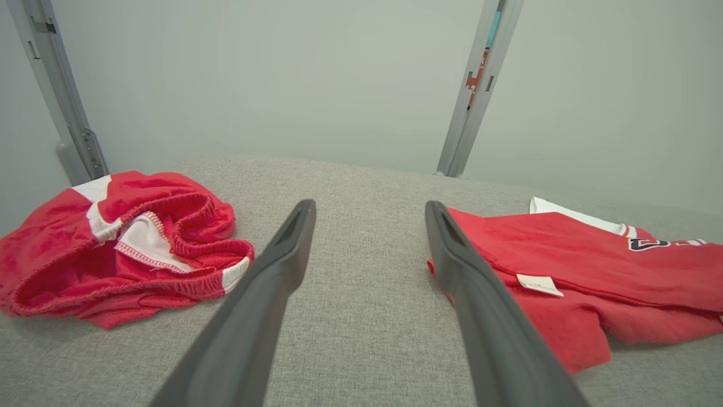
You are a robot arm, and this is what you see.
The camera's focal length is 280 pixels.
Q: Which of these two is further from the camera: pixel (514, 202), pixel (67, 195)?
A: pixel (514, 202)
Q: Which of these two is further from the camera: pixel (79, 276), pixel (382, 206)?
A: pixel (382, 206)
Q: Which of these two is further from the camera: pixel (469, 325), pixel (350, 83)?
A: pixel (350, 83)
